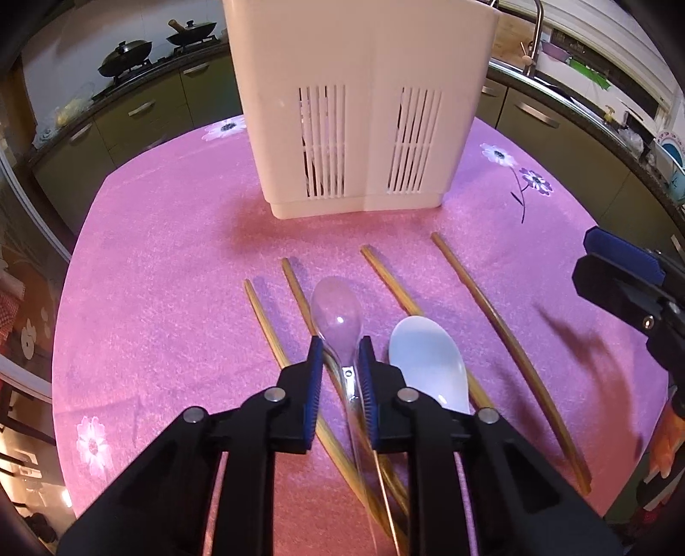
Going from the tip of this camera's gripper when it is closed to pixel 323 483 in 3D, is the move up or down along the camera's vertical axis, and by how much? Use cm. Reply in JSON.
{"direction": "down", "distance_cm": 5.9}

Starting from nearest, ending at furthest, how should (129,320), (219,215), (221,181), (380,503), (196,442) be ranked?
1. (196,442)
2. (380,503)
3. (129,320)
4. (219,215)
5. (221,181)

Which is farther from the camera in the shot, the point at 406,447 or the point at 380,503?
the point at 380,503

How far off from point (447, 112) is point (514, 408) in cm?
17.2

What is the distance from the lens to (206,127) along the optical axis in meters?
0.297

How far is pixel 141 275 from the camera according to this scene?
158 millimetres

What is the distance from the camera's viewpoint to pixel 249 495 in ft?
0.138

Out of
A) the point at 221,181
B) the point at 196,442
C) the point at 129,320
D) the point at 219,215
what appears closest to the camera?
the point at 196,442

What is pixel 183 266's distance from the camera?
6.38 inches

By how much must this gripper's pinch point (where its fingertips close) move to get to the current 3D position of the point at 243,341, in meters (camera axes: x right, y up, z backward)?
(-0.052, 0.002, -0.004)

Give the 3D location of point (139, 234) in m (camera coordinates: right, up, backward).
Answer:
(-0.177, 0.041, -0.181)

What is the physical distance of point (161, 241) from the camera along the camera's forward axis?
0.175 meters

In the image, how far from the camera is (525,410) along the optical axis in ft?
0.360

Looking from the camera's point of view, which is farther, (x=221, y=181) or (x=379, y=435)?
(x=221, y=181)

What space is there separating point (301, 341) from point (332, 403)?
37mm

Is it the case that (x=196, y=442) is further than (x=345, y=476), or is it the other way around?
(x=345, y=476)

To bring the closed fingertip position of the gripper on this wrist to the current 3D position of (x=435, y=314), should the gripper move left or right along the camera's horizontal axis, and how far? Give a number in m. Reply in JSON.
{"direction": "right", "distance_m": 0.055}

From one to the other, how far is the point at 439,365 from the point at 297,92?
14.9cm

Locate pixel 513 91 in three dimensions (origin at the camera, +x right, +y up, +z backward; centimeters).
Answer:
(45.9, 50.2, -44.4)

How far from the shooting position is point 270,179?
0.151 m

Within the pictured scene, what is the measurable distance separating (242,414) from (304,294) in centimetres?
8.8

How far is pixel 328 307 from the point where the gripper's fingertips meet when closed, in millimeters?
24

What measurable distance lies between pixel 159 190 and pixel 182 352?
0.188 meters

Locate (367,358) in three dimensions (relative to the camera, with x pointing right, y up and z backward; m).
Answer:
(0.011, -0.031, -0.104)

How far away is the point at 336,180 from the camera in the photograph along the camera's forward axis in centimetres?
16.1

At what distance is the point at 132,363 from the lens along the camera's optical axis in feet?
0.400

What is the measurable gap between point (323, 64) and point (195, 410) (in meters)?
0.150
